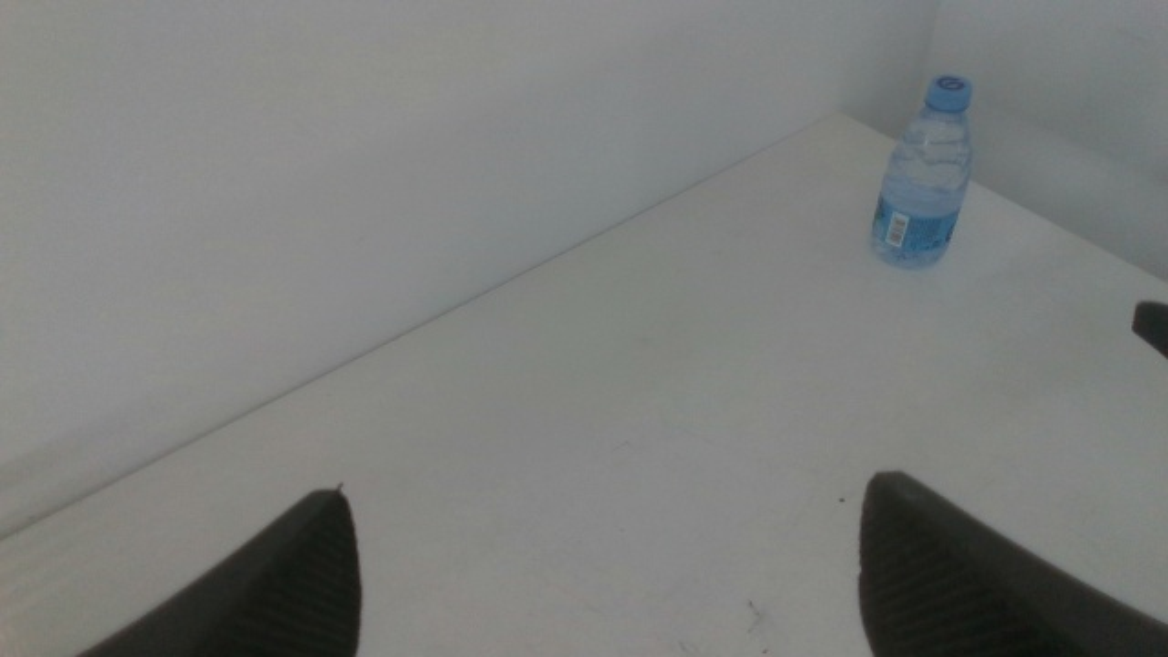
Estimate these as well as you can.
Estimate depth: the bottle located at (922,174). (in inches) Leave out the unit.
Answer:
25.2
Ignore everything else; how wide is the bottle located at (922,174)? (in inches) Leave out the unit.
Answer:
2.5
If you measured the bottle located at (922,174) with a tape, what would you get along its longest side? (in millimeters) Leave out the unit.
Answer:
157
